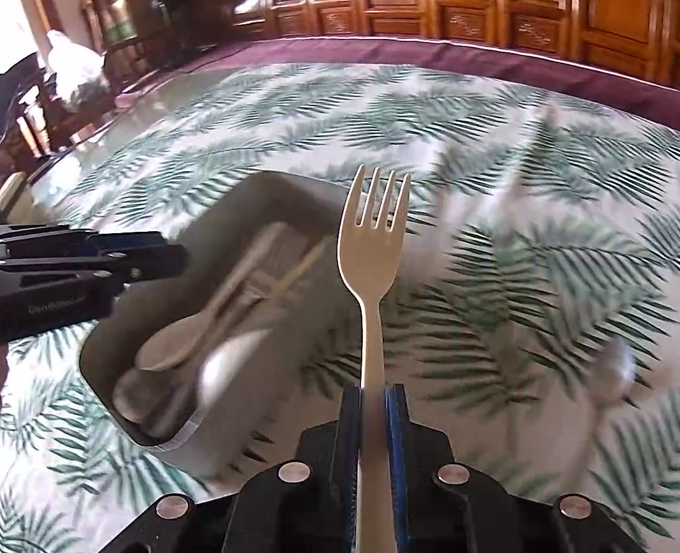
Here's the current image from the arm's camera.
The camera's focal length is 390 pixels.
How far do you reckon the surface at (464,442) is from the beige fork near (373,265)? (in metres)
0.115 metres
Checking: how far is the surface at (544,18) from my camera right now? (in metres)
0.829 metres
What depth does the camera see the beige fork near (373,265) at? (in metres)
0.153 metres
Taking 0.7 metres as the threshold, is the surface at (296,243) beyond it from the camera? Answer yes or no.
no
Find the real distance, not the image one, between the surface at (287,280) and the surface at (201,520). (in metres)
0.229 metres
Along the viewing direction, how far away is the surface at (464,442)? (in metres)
0.191 metres
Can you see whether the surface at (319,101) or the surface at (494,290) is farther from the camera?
the surface at (319,101)
